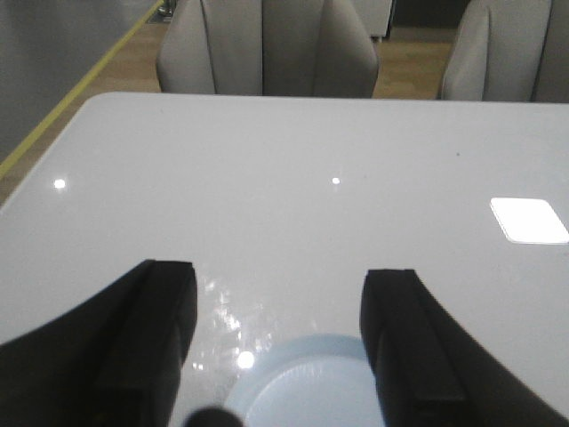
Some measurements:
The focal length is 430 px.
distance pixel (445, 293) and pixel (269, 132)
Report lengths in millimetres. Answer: 379 mm.
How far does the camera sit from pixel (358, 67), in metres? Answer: 0.981 m.
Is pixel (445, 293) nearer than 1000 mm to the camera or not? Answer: Yep.
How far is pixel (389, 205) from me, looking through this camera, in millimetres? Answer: 572 mm.
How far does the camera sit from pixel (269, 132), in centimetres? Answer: 71.5 cm.
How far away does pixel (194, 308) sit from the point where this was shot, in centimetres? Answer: 11.1 cm.
